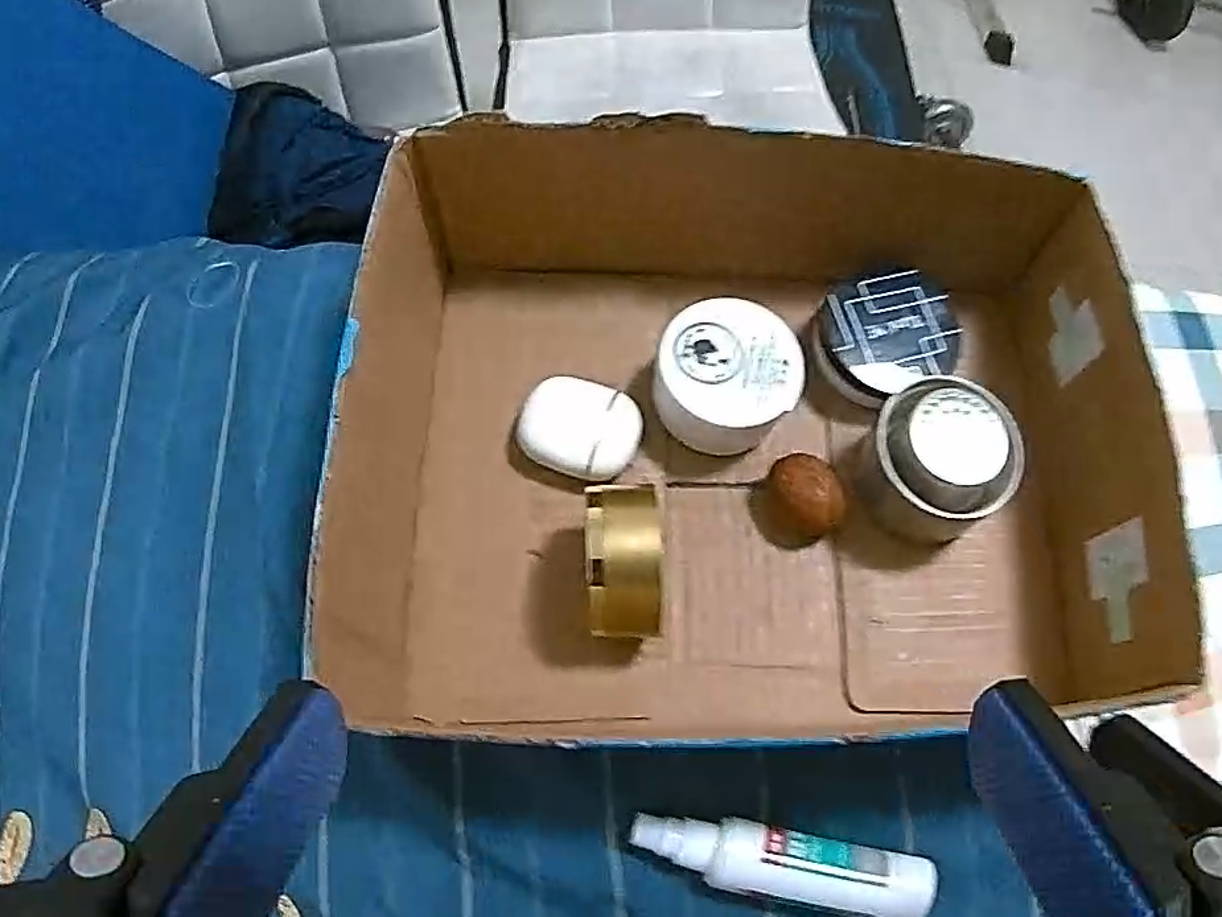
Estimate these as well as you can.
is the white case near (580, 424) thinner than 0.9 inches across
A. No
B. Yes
A. No
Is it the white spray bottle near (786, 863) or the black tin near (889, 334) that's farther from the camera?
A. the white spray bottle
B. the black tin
B. the black tin
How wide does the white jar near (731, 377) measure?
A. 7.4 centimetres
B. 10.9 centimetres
A. 7.4 centimetres
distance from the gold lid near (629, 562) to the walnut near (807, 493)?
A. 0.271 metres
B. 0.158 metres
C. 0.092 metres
C. 0.092 metres
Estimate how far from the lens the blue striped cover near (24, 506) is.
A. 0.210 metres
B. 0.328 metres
B. 0.328 metres
